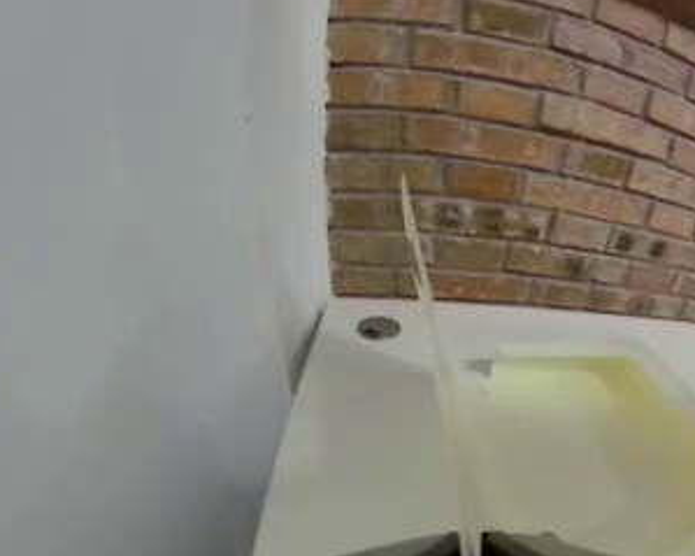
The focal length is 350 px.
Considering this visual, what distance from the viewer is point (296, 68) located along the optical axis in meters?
0.417

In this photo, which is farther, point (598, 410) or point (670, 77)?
point (670, 77)

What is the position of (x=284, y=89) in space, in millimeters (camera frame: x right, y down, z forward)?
(-77, -210, 401)

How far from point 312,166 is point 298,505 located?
1.372 ft

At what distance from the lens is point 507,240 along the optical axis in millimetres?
536

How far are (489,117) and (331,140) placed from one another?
22.5cm

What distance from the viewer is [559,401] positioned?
0.362 metres

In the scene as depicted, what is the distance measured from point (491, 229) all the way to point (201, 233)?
1.361 feet

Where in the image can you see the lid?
(454, 436)

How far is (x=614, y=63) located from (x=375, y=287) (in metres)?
0.517

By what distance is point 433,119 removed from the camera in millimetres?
489

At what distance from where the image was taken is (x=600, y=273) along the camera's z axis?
52.5 cm

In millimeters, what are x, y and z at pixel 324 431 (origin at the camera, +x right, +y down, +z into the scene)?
(-31, 162, 360)

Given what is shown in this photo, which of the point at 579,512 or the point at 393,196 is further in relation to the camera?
the point at 393,196

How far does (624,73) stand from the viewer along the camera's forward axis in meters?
0.399

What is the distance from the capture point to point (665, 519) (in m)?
0.189

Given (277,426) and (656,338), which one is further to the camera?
(656,338)

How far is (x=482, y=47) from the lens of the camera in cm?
43.7
